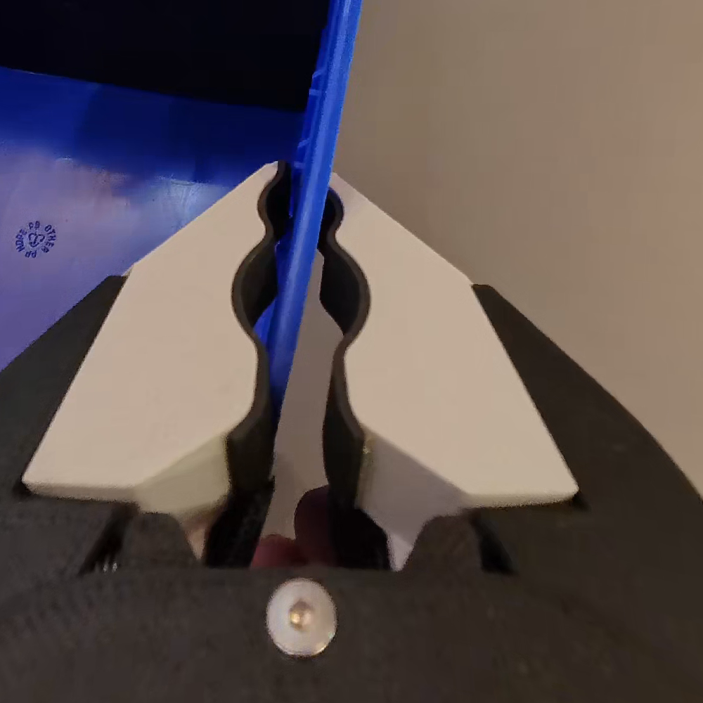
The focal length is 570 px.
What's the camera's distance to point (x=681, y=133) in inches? 9.5 inches
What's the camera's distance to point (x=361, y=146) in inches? 8.8 inches
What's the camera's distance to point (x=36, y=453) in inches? 2.7 inches
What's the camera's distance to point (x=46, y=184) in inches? 7.9 inches
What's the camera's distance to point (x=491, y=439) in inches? 3.0 inches
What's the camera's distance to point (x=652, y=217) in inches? 9.0 inches
